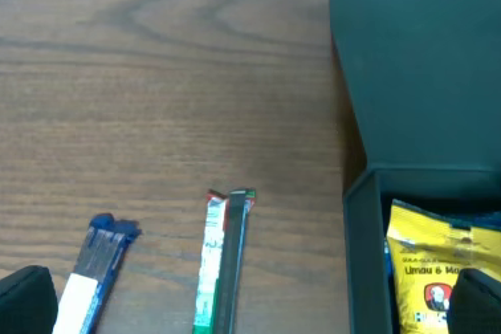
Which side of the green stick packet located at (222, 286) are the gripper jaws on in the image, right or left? right
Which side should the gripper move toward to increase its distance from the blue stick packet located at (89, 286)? right
